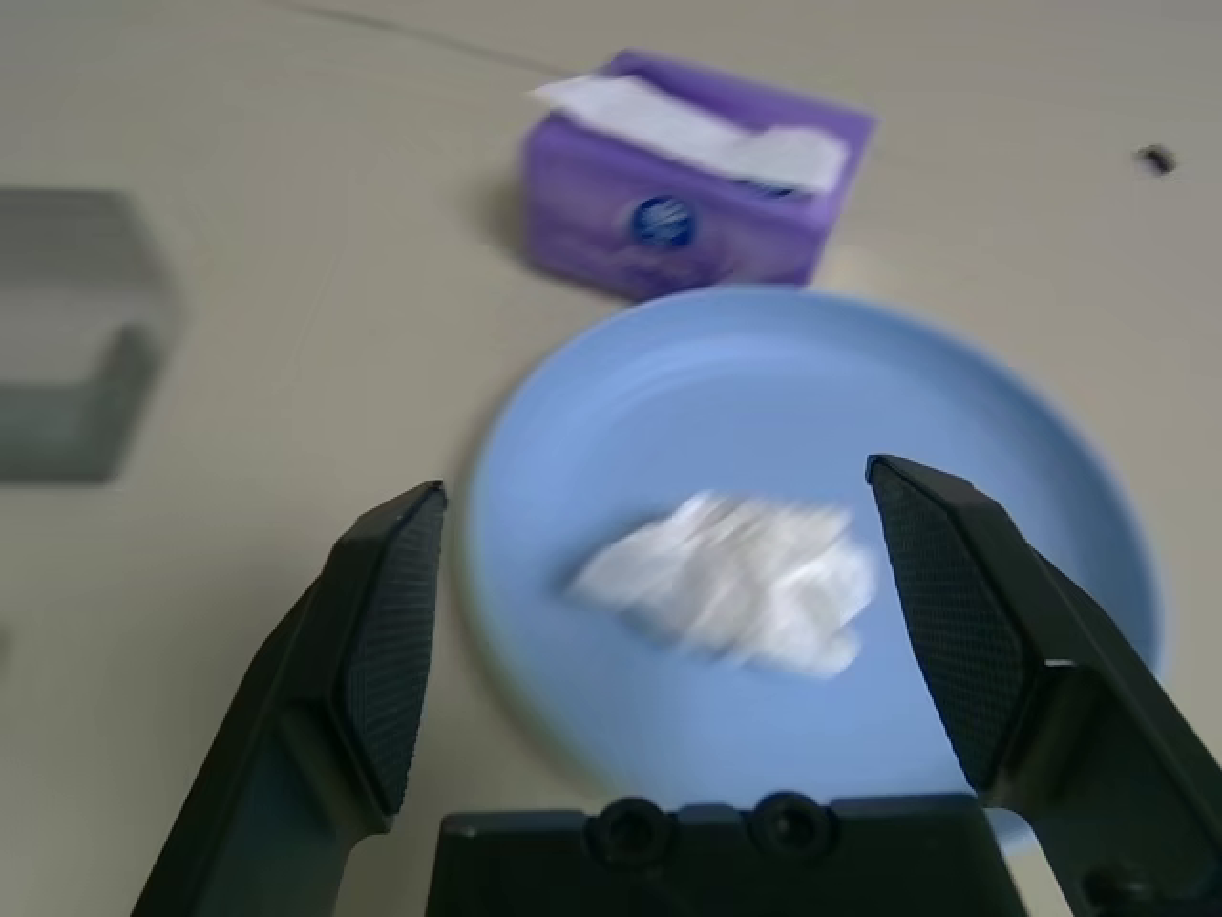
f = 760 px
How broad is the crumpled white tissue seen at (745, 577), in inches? 1.8
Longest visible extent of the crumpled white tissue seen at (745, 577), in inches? 3.2
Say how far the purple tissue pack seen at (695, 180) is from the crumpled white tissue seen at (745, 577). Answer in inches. 5.8
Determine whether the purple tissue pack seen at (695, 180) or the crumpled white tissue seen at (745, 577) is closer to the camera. crumpled white tissue
